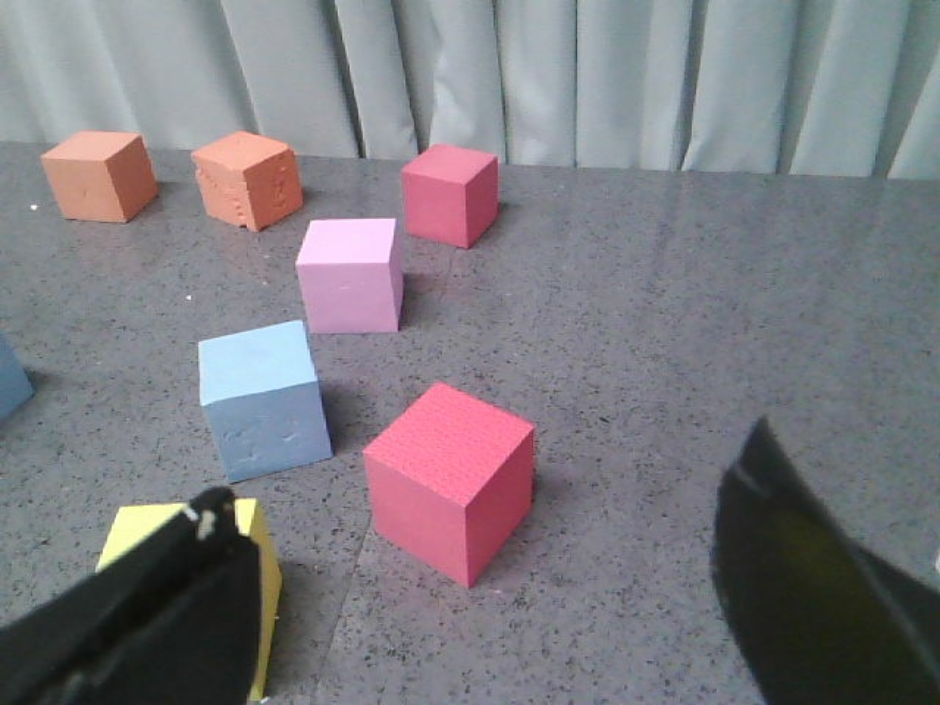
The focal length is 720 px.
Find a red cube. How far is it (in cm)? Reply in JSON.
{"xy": [451, 466], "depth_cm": 33.4}
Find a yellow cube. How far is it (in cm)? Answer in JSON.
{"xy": [135, 522], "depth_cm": 31.4}
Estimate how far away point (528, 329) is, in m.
0.516
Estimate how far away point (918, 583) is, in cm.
8.1
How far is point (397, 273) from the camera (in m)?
0.518
